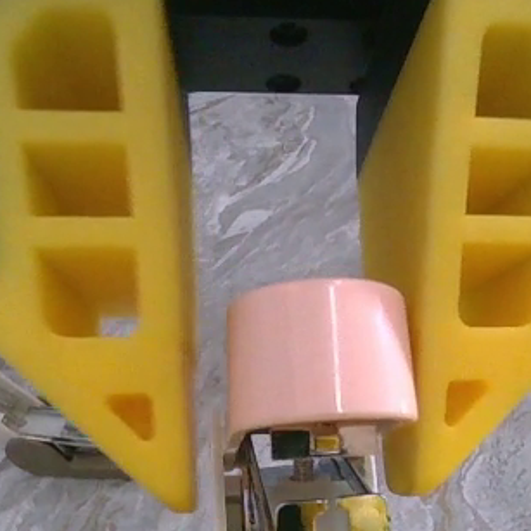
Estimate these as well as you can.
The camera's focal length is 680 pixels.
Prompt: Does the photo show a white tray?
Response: No

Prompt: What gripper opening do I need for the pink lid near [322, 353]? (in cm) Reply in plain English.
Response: Maybe 2.0 cm.

